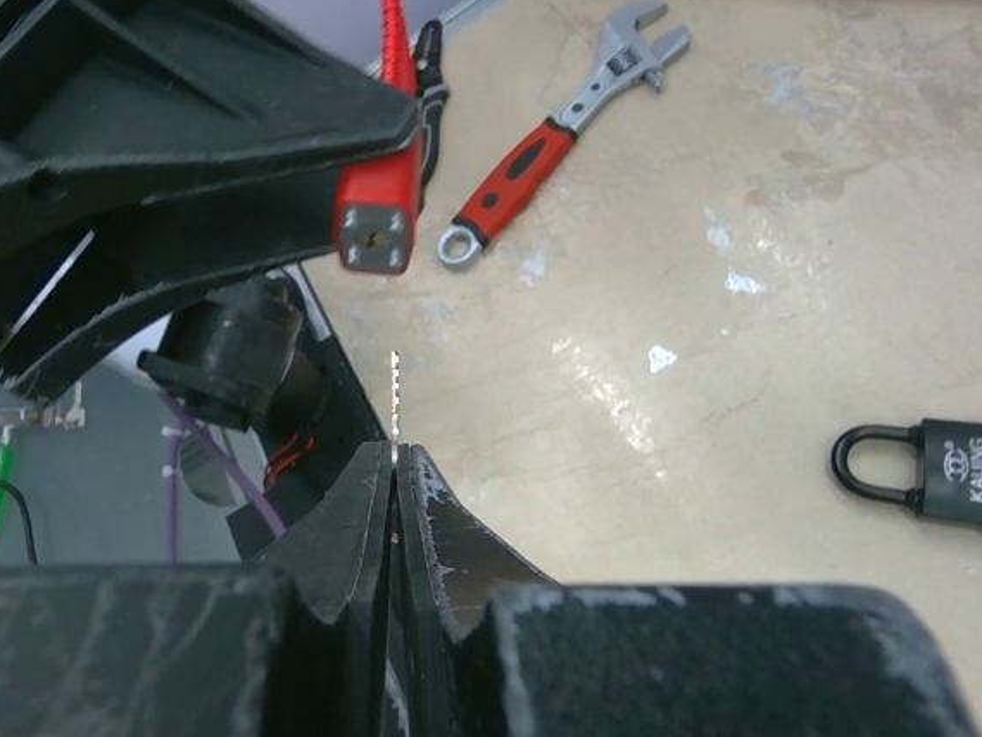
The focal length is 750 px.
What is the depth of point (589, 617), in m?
0.032
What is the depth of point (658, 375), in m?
0.470
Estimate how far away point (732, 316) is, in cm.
46.6
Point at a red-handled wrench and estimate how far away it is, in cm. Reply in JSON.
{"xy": [632, 62], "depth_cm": 54.6}
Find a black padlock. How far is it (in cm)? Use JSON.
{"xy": [979, 459], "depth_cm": 37.0}
